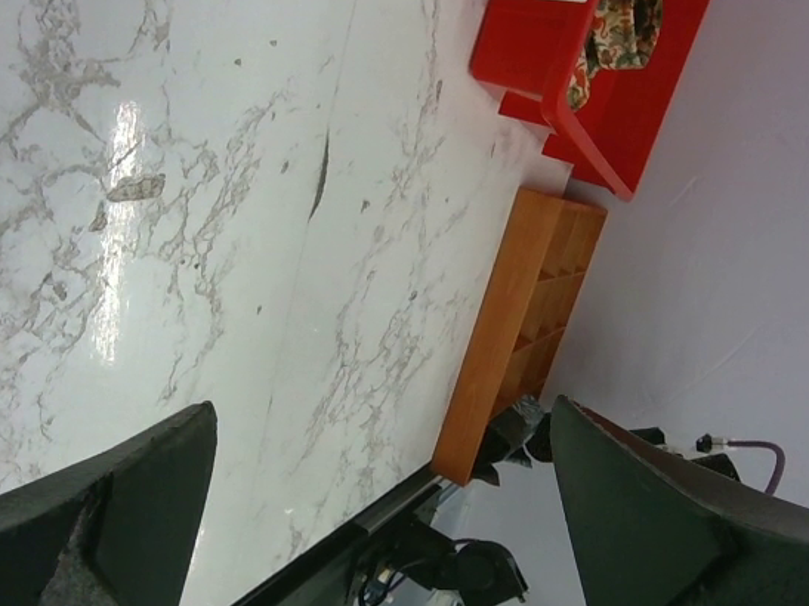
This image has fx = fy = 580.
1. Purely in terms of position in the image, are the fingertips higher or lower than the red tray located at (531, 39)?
The fingertips are lower in the image.
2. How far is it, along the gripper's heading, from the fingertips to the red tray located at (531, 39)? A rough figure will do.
About 0.32 m along the axis.
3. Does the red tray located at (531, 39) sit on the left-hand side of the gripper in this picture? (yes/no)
no
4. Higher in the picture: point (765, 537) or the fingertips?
The fingertips are higher in the picture.
